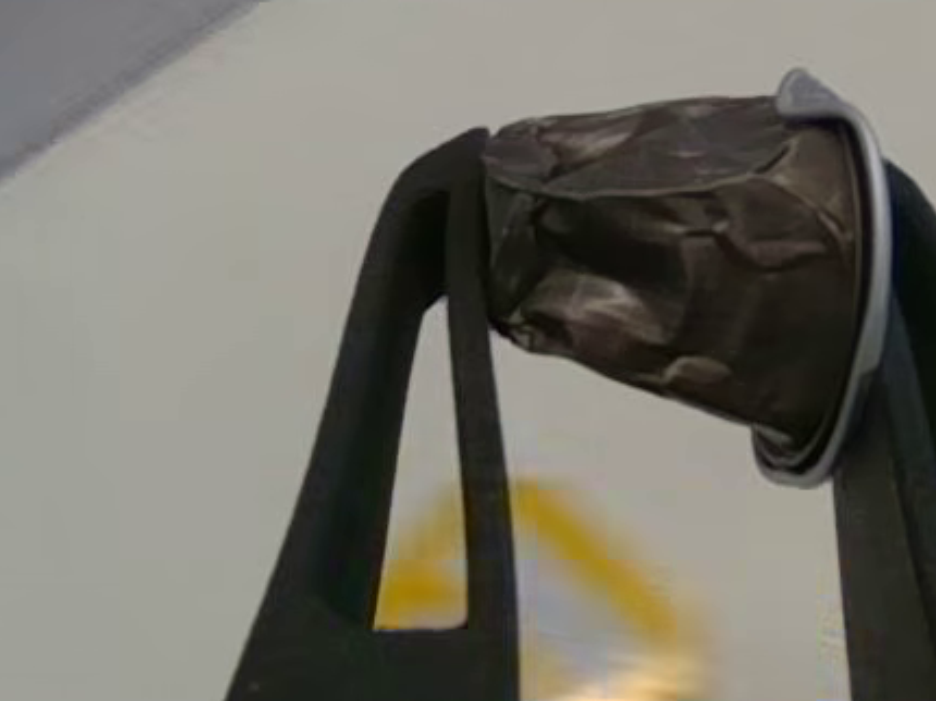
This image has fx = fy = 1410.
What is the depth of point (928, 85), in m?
0.559
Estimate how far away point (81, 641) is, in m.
0.499
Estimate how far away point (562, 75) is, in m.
0.588
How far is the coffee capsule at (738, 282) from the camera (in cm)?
10.6
